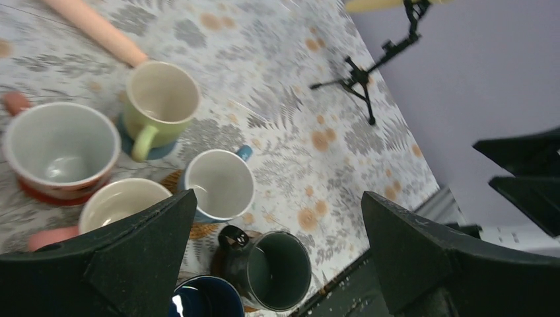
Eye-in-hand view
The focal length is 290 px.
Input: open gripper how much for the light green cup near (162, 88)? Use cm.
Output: 7.5 cm wide.
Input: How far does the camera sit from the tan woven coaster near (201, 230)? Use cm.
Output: Roughly 38.9 cm from the viewpoint.
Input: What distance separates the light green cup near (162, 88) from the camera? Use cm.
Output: Roughly 36.6 cm from the viewpoint.
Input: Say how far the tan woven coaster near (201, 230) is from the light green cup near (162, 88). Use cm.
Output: About 19.6 cm.
